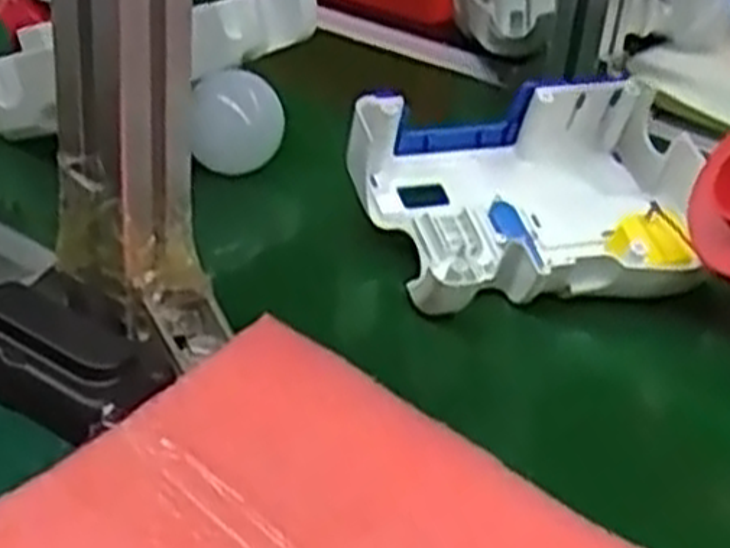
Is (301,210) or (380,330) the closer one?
(380,330)

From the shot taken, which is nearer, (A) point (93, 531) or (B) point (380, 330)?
(A) point (93, 531)

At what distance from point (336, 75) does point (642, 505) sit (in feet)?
1.155

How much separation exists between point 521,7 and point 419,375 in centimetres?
36.8

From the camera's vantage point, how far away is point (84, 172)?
17.72 inches

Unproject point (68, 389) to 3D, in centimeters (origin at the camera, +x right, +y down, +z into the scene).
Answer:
(-11.8, 4.6, 43.4)

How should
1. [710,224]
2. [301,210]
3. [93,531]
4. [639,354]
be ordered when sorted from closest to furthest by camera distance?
[93,531], [710,224], [639,354], [301,210]

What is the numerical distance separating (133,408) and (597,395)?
276 millimetres

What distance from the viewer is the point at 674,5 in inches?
33.49

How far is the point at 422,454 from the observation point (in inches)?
16.68

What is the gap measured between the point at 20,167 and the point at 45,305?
0.228m

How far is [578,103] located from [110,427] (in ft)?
1.140

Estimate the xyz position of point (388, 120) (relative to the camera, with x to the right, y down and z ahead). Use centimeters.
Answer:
(1.2, -8.1, 58.6)

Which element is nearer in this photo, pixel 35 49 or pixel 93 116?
pixel 93 116

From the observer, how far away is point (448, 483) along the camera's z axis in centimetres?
41.0

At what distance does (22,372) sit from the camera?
441mm

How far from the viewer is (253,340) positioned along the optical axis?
465mm

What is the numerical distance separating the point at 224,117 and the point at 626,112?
23.3 centimetres

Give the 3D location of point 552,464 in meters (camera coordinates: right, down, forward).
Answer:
(0.106, 0.108, 0.621)

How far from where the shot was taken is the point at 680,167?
624 mm

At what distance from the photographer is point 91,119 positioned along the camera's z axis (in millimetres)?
437

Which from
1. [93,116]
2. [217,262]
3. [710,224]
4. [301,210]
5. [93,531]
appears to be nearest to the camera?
[93,531]

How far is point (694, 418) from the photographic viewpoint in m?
0.567
